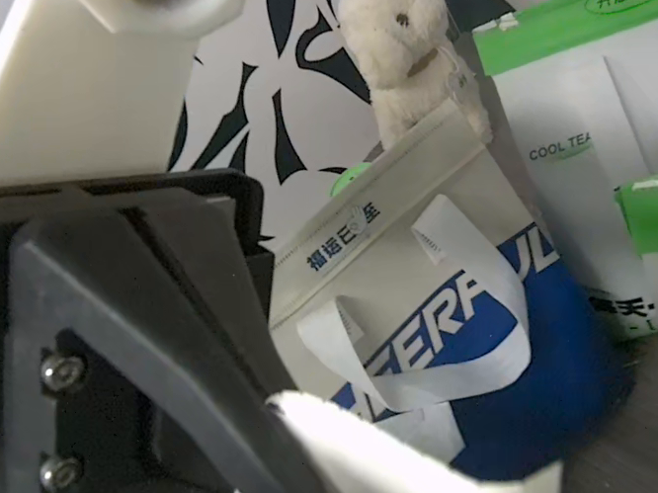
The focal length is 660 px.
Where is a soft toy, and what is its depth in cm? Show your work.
Position in the image: (392, 13)
Endpoints: (359, 71), (450, 42)
Size in pixels = √((450 − 359)² + (71 − 42)²) = 96 px
True size ≈ 10.5 cm
Distance from the camera = focal length × true size ÷ size in pixels = 660 × 10.5 ÷ 96 = 72.2 cm
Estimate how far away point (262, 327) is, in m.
0.13
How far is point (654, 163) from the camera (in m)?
0.43
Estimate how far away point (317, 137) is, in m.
0.89
